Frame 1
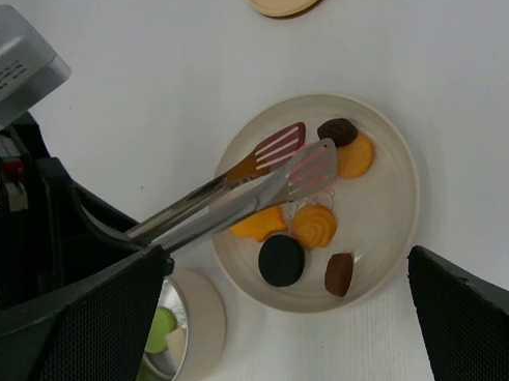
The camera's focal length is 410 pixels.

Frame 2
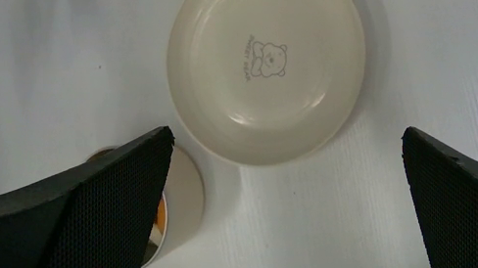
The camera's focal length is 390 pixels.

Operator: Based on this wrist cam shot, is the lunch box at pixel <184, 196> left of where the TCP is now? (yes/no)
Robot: Yes.
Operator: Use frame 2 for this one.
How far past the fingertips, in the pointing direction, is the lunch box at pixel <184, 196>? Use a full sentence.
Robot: Projected onto the approach axis, the distance from the fingertips to the lunch box at pixel <184, 196> comes to 6.5 cm.
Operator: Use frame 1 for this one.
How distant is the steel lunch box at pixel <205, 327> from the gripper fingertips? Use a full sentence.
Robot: The gap between the jaw tips and the steel lunch box at pixel <205, 327> is about 23.8 cm.
